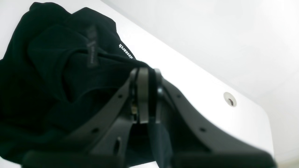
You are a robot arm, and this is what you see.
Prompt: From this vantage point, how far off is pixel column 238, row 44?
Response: Pixel column 238, row 44 sits about 523 millimetres away.

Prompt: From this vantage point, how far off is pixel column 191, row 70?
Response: Pixel column 191, row 70 sits about 566 millimetres away.

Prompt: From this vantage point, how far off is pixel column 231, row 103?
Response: Pixel column 231, row 103 sits about 562 millimetres away.

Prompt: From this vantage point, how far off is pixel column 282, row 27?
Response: Pixel column 282, row 27 sits about 446 millimetres away.

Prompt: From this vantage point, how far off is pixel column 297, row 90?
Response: Pixel column 297, row 90 sits about 556 millimetres away.

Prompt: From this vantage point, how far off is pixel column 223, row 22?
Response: Pixel column 223, row 22 sits about 490 millimetres away.

